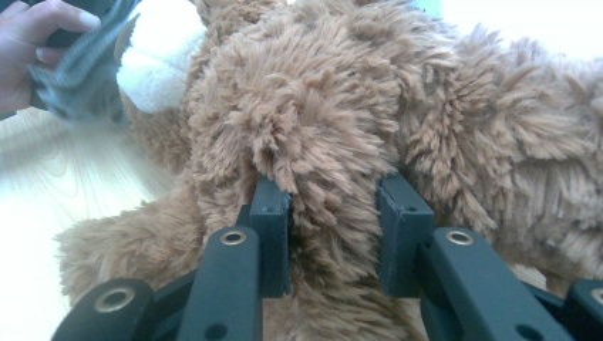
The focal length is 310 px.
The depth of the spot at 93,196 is 0.24 m.
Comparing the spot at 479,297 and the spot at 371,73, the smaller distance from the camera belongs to the spot at 479,297.
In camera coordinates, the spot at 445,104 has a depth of 0.09 m.
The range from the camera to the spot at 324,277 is 0.09 m.
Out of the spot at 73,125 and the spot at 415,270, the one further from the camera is the spot at 73,125.
